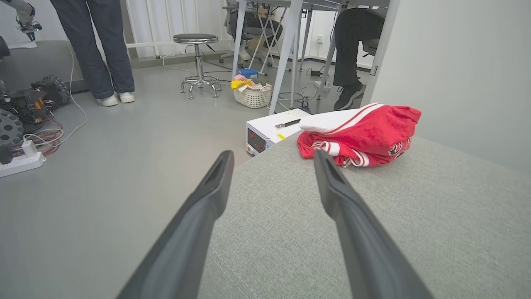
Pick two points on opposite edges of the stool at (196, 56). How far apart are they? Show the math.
Physical span ≈ 39.6 cm
Edges: (195, 33), (199, 87)
Apparent span = sqrt((199 - 195)^2 + (87 - 33)^2) = 54 px
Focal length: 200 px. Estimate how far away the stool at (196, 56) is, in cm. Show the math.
Distance from the camera = focal length * physical span / apparent span = 200 * 39.6 / 54 = 146.7 cm
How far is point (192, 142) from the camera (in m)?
1.130
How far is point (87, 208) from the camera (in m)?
0.730
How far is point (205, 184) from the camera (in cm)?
8.3
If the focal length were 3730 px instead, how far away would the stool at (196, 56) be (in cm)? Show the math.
Distance from the camera = focal length * physical span / apparent span = 3730 * 39.6 / 54 = 2735.3 cm
